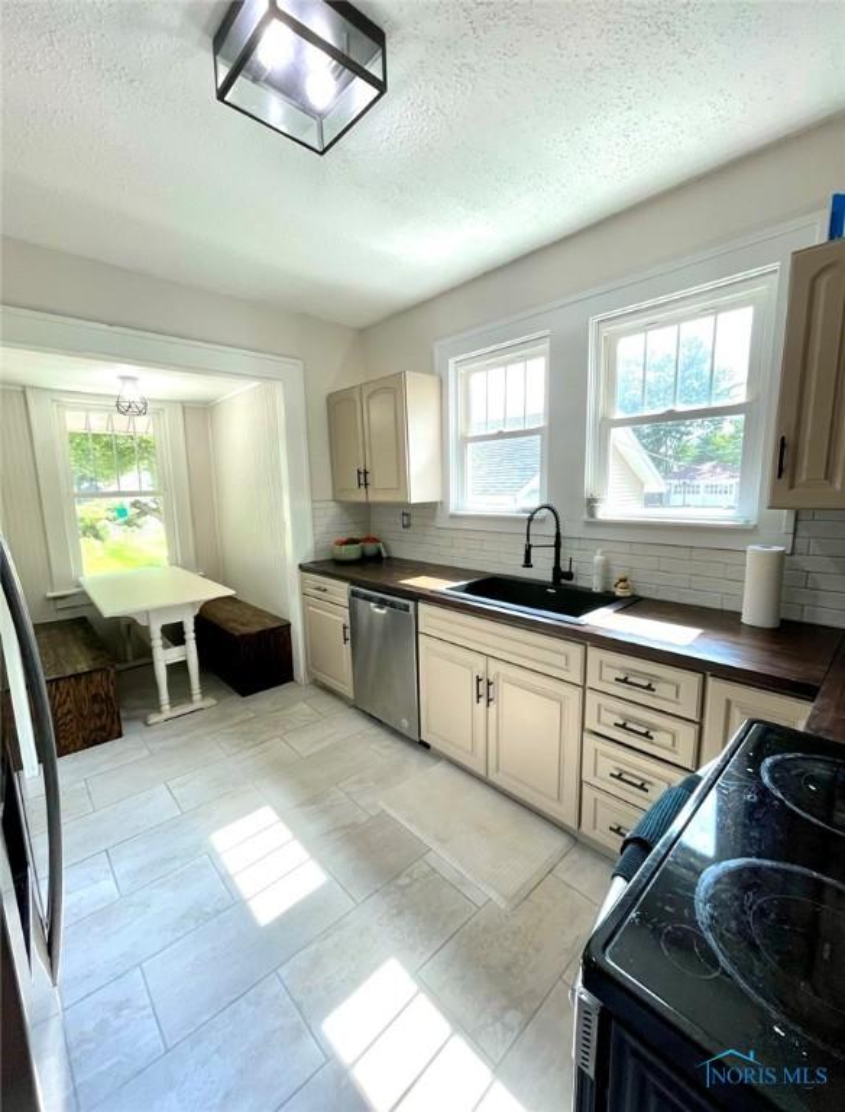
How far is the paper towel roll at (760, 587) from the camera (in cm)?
172.4
